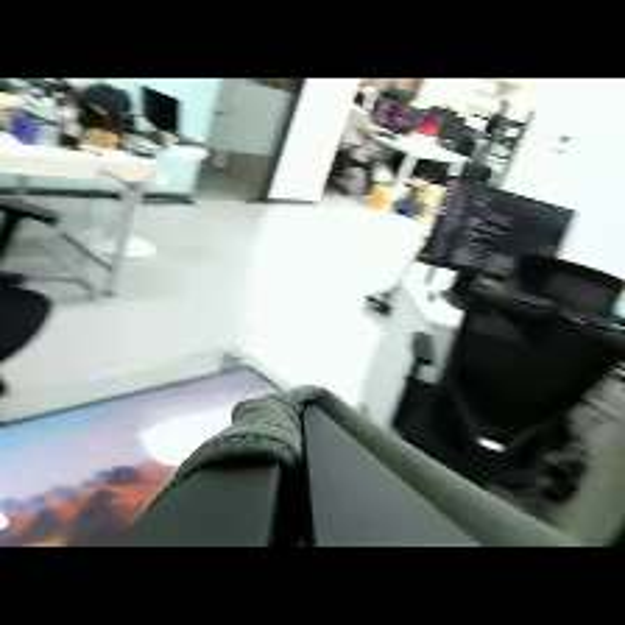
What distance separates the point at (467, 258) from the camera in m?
2.19 m
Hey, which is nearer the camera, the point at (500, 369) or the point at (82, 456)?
the point at (82, 456)
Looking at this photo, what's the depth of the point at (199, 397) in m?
1.39 m
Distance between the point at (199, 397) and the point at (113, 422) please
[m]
0.21 m
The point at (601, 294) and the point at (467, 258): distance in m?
0.51 m
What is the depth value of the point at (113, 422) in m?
1.23 m
